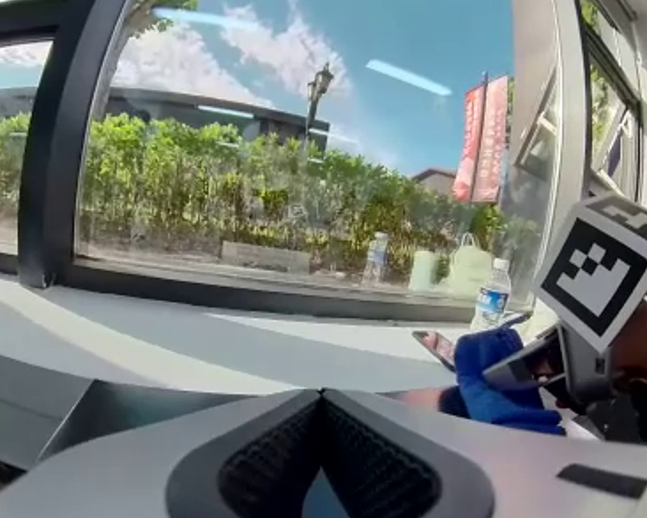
What depth does the camera see the cloth located at (501, 384) at?
1: 4.0 inches 2: 15.7 inches 3: 7.9 inches
=> 3
Calculate the distance from the cloth located at (501, 384) to the point at (172, 121).
1: 30.1 inches 2: 44.0 inches
=> 1
How far from the camera would you say the point at (428, 197) is?
1: 31.3 inches 2: 15.6 inches
=> 1
Find out if the point at (502, 193) is farther than 60 inches from the camera
1: Yes 2: No
=> 2
I want to know how far the point at (403, 437) is from the camera.
1: 2.7 inches 2: 1.4 inches 3: 1.0 inches 4: 1.9 inches
=> 1
how far away is the point at (142, 172) from the camera in this shot
1: 21.7 inches 2: 15.1 inches
=> 1
Measure the point at (290, 98) to the point at (142, 172), straight line.
1: 16.1 inches 2: 23.3 inches
=> 1
The point at (502, 193) to the point at (428, 197), how far?
1: 32.4 inches 2: 70.7 inches 3: 14.9 inches
=> 3
